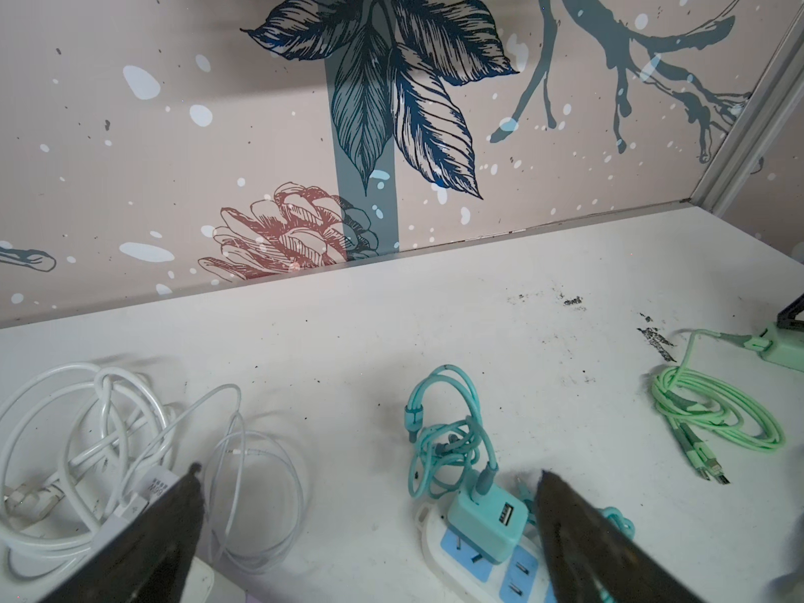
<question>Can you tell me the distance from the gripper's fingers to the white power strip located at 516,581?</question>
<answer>About 7.9 inches.</answer>
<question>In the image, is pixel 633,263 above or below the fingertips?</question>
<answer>Above.</answer>
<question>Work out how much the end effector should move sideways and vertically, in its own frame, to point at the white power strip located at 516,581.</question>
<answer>Right by 3.9 inches and down by 6.5 inches.</answer>
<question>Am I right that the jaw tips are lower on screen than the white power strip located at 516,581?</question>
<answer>No.</answer>
